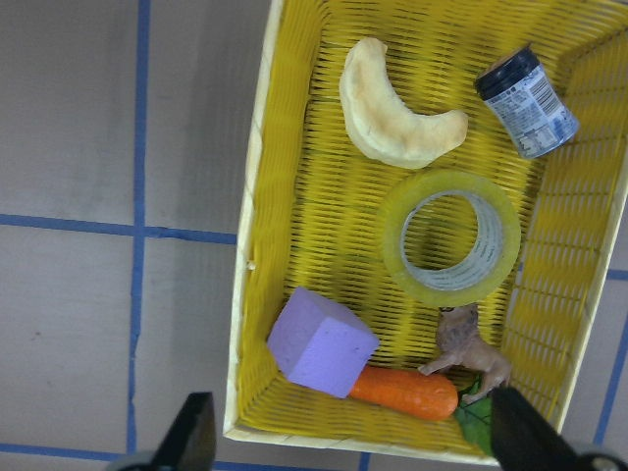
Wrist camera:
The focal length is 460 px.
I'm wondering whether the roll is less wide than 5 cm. No.
